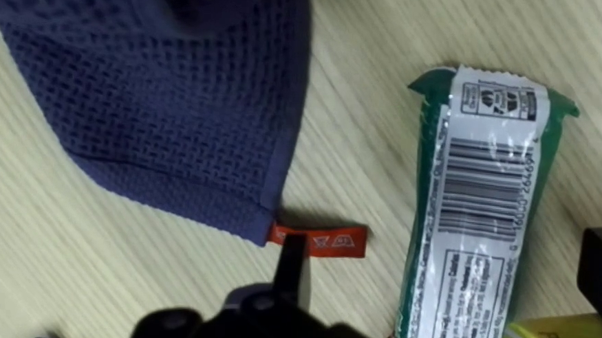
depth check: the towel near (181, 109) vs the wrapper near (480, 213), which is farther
the towel
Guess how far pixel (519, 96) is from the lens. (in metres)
0.153 meters
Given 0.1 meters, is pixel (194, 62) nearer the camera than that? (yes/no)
no
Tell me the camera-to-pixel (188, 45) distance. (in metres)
0.167 meters
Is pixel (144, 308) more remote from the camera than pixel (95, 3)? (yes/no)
yes
